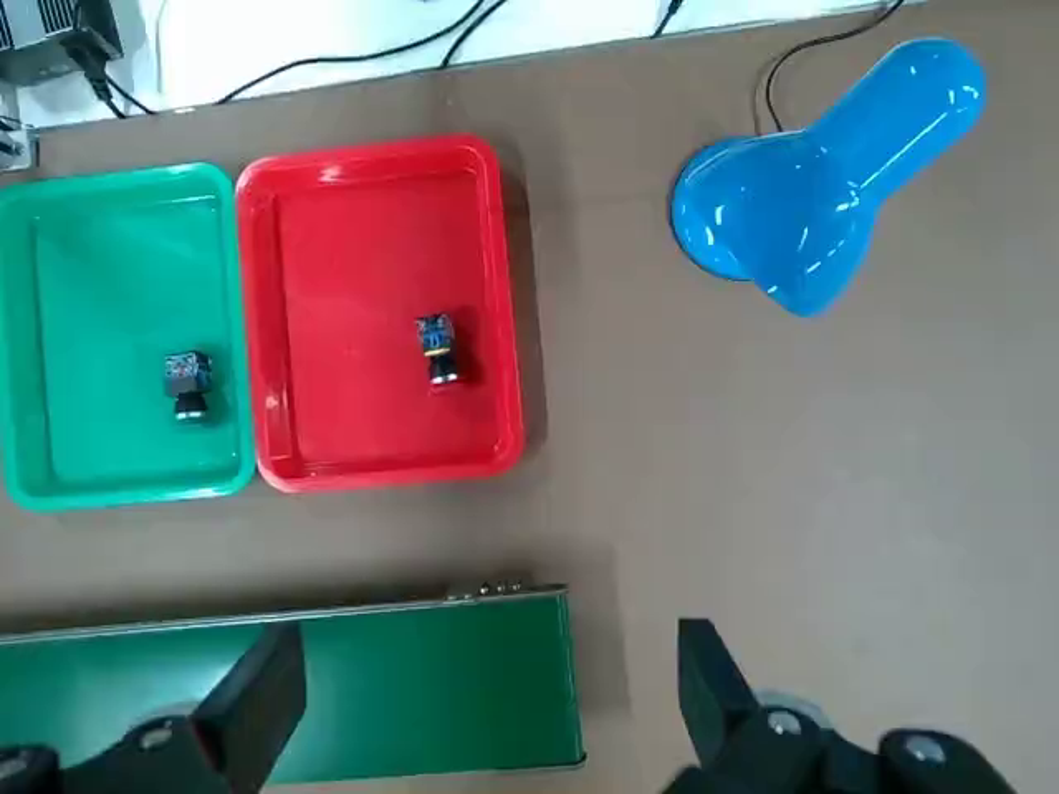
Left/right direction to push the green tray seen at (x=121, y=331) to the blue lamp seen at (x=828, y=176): right.
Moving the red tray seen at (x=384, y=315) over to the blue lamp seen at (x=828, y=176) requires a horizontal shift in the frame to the right.
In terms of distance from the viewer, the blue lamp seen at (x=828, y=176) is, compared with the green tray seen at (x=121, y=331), closer.
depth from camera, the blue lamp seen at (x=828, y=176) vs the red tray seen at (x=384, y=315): closer
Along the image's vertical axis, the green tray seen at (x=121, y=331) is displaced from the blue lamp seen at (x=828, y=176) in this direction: down.
